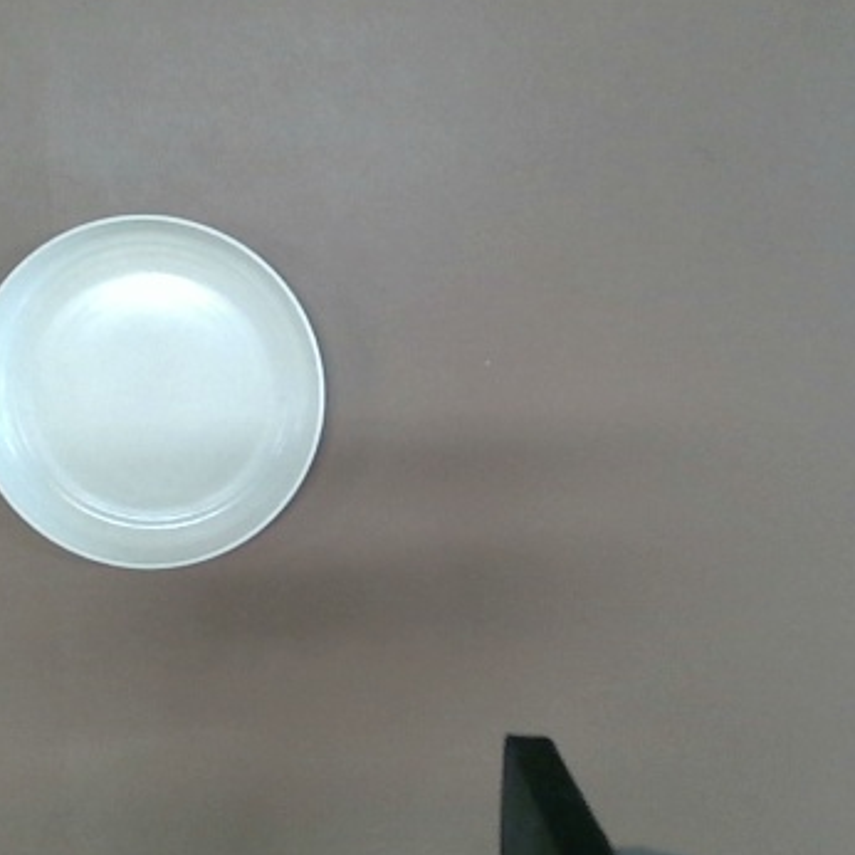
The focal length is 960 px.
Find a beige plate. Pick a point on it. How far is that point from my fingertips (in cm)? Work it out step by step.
Where the fingertips would meet: pixel (230, 754), depth ≈ 16.4 cm
Beige plate: pixel (147, 391), depth ≈ 55.1 cm
Forward = object depth - fingertip depth = 55.1 - 16.4 = 38.7 cm
Right of the fingertips ≈ -7.3 cm
Down from the fingertips ≈ -6.8 cm
Distance = √(forward² + right² + down²) = √(38.7² + (-7.3)² + (-6.8)²) = 40.0 cm
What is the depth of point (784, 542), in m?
0.569
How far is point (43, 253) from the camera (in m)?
0.523
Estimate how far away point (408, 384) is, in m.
0.555
